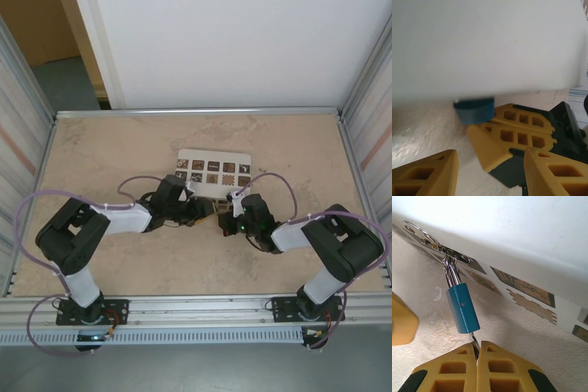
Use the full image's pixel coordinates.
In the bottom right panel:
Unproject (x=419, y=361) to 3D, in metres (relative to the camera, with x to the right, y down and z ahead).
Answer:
(-0.057, 0.055, 0.126)

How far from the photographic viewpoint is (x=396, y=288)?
17.2cm

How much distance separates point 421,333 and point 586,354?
121 mm

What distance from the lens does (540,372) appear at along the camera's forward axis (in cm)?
6.4

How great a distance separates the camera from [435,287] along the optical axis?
15.0 cm

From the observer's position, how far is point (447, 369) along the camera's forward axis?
0.07m

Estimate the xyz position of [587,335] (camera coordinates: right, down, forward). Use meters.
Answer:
(0.046, 0.019, 0.080)

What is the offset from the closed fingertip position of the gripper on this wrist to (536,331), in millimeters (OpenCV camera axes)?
(36, -10, 10)

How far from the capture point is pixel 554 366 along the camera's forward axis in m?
0.09

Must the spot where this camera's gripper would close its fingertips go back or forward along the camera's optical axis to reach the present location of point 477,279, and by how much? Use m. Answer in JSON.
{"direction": "forward", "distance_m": 0.023}

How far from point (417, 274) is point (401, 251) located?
0.06 metres

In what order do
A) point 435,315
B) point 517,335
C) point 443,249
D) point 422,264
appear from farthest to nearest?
point 422,264, point 435,315, point 517,335, point 443,249

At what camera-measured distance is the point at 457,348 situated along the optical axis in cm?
8.2

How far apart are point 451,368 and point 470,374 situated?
16 mm

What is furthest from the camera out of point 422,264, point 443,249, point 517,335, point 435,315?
point 422,264

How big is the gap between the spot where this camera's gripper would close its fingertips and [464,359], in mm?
22

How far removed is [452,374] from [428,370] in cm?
1.0

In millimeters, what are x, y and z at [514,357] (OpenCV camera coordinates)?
(11, 29, 75)

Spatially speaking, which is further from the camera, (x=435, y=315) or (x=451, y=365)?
(x=435, y=315)

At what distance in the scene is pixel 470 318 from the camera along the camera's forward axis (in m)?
0.09

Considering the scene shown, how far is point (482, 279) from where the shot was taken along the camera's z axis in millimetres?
107

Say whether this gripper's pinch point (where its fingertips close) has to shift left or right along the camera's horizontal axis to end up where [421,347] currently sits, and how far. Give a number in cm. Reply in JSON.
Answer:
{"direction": "left", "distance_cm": 5.1}

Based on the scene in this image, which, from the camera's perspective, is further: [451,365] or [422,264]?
[422,264]

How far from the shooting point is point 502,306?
0.389 feet

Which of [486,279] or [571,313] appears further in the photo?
[486,279]

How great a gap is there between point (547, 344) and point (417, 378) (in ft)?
0.24

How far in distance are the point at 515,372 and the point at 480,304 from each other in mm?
68
